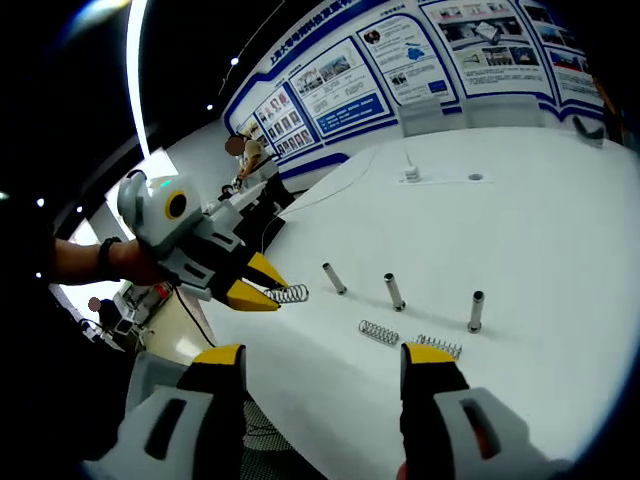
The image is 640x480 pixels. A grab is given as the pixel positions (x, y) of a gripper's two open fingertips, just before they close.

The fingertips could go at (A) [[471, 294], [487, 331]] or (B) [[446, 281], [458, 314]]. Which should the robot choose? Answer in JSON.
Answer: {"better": "A", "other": "finger_hits_object"}

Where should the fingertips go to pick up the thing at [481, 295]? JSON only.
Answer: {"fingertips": [[461, 312], [491, 314]]}

